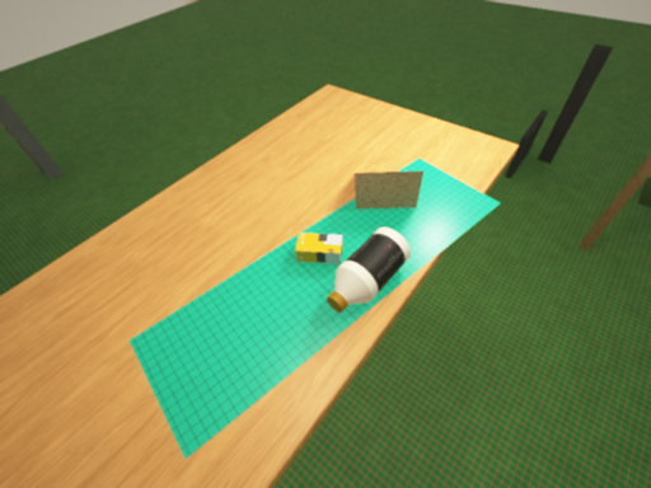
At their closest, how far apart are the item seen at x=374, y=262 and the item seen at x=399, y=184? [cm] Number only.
10
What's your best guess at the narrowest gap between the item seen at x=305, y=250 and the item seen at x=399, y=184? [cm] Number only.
10
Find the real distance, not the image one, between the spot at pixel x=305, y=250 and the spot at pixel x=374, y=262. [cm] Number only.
13
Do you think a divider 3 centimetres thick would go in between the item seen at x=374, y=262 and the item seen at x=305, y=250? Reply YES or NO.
NO.
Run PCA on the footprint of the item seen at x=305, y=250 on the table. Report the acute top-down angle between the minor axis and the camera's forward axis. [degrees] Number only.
7
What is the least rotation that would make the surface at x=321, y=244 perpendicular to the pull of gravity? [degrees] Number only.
0
